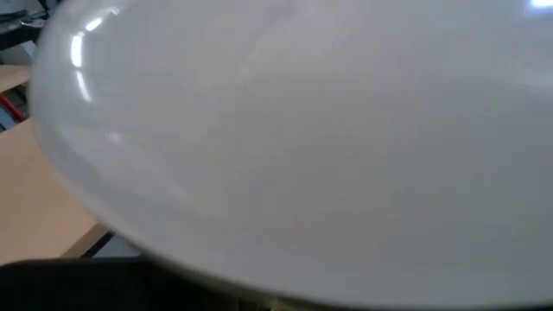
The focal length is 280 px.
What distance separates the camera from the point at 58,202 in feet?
1.75

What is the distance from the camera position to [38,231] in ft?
1.55

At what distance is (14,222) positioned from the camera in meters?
0.51

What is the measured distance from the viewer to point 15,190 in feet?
1.97
